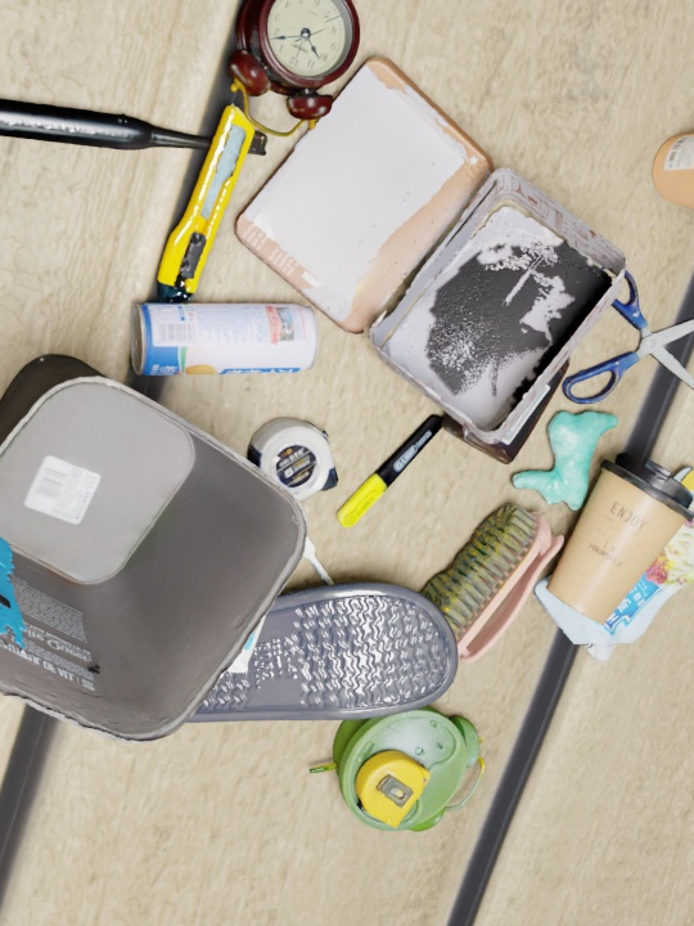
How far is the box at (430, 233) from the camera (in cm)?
90.9
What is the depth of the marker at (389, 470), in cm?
98.7
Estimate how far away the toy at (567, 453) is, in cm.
103.9
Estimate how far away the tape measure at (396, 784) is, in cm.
99.8
